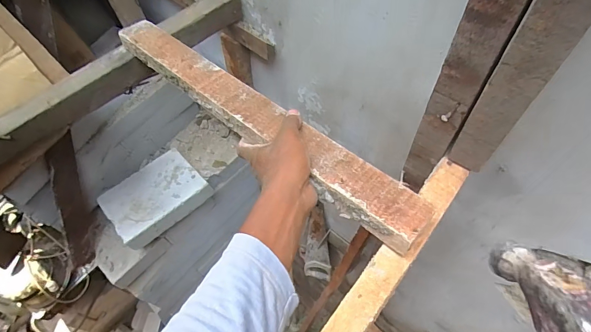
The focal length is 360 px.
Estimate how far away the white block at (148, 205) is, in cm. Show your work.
Edge pixels: (113, 226), (197, 171)
True span ≈ 30.9 cm
Apparent span = sqrt((197 - 113)^2 + (226 - 171)^2) = 100 px
Depth = focal length * true span / apparent span = 360 * 30.9 / 100 = 111.2 cm
